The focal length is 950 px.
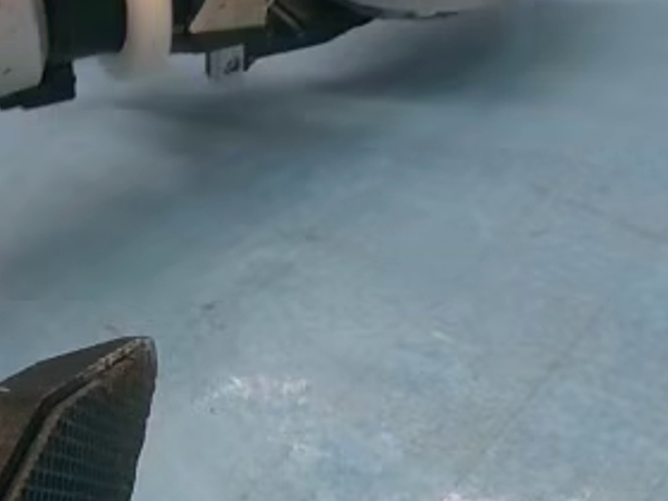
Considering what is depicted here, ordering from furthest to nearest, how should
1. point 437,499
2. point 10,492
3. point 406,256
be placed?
point 406,256, point 437,499, point 10,492

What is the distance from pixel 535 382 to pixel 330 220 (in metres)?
0.090

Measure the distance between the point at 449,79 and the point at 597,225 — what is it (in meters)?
0.100

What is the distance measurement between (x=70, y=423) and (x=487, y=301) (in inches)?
6.38

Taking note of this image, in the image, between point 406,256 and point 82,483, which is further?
point 406,256

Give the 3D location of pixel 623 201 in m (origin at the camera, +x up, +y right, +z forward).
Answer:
(0.013, 0.078, 0.253)

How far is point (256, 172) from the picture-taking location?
0.303m

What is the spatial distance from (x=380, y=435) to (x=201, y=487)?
40 millimetres

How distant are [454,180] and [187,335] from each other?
90mm

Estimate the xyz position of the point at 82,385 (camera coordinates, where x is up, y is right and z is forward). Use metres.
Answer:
(-0.012, -0.023, 0.086)

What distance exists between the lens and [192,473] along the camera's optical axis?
0.206 m

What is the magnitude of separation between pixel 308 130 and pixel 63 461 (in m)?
0.247

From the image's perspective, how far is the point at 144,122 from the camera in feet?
1.146

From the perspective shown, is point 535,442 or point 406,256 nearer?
point 535,442

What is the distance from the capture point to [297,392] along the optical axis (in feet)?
0.720

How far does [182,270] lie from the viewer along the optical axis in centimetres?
26.8

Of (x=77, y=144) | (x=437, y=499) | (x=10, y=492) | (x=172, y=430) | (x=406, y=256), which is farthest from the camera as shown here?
(x=77, y=144)

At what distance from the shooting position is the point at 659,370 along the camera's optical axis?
20.1cm

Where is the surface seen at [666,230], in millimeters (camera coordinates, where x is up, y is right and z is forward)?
(5, 85, 239)

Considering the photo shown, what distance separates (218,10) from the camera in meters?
0.287

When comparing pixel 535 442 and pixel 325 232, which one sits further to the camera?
pixel 325 232

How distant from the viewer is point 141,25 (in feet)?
0.892

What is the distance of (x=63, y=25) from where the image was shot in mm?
267
